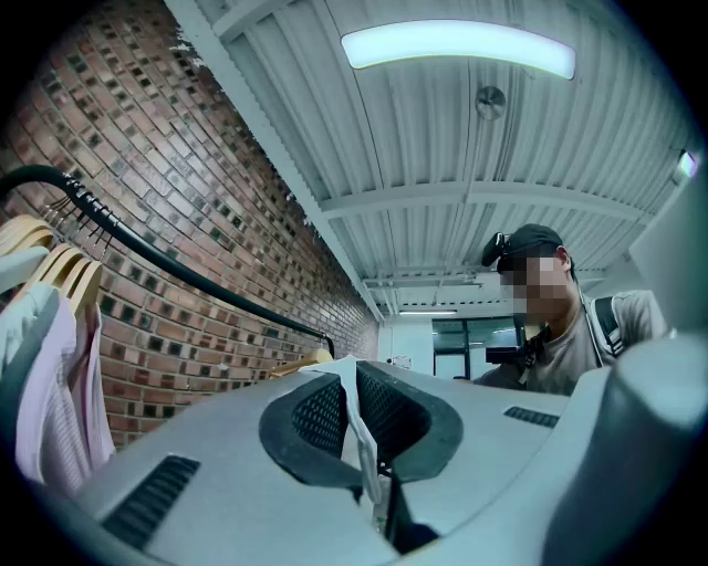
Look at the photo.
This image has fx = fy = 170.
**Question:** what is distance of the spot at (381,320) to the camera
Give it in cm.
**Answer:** 407.1 cm or so.

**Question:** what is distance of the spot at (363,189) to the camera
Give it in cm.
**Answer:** 153.9 cm or so.

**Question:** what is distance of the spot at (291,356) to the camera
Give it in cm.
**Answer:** 101.1 cm or so.

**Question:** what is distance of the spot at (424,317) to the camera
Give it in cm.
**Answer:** 394.5 cm or so.

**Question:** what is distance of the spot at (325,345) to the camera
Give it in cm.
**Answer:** 148.1 cm or so.

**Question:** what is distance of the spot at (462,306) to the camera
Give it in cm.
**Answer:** 394.4 cm or so.

